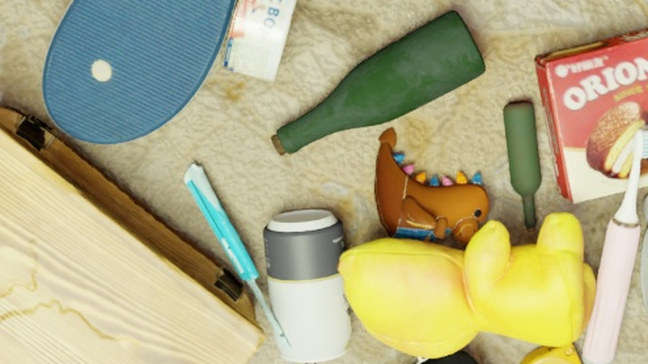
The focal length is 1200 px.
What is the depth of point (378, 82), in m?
0.909
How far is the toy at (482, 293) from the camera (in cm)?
93.7
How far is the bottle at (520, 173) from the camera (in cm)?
96.4
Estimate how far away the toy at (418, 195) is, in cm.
96.6
